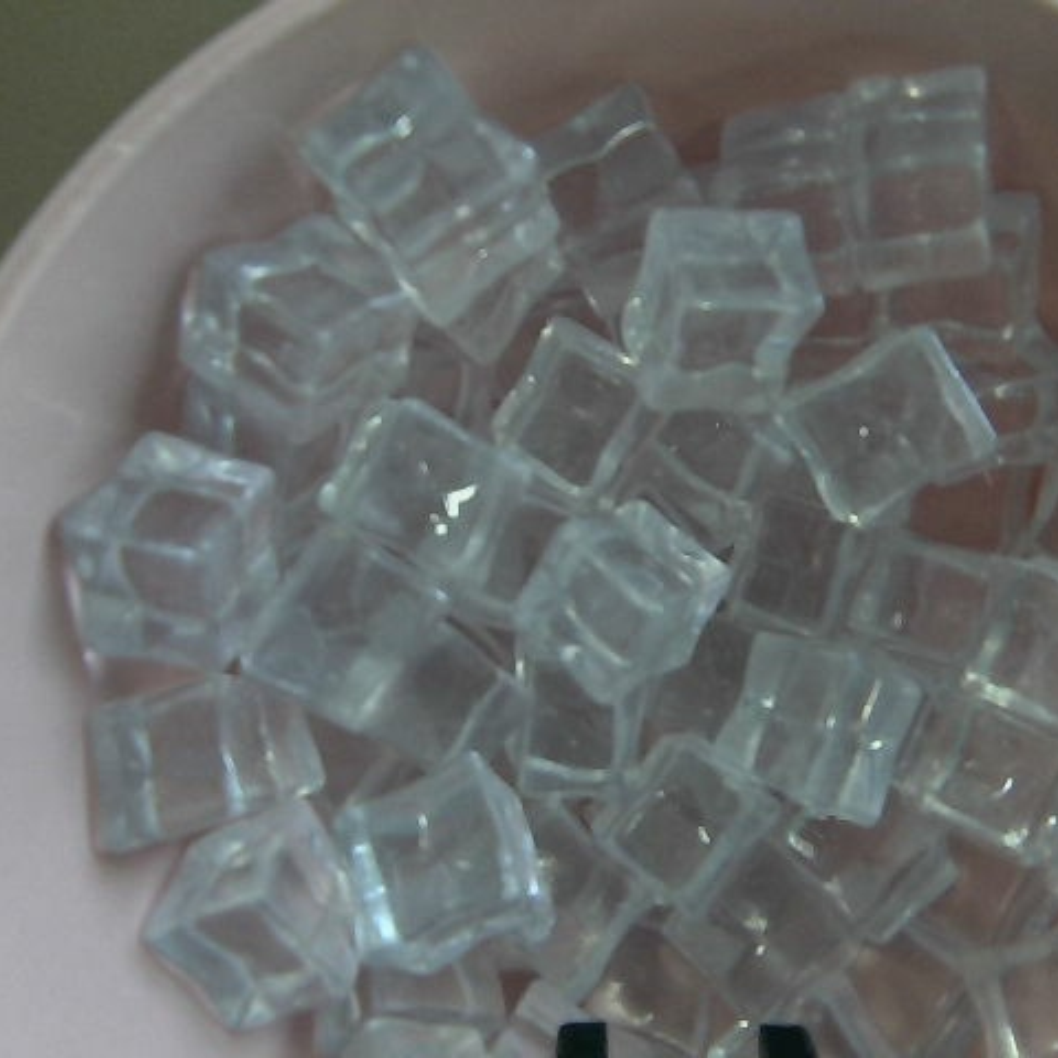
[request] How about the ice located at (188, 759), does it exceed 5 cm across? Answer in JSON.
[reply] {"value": false}
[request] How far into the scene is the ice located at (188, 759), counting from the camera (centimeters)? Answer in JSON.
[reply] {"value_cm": 14.5}
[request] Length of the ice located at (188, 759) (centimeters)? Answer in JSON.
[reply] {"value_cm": 3.0}
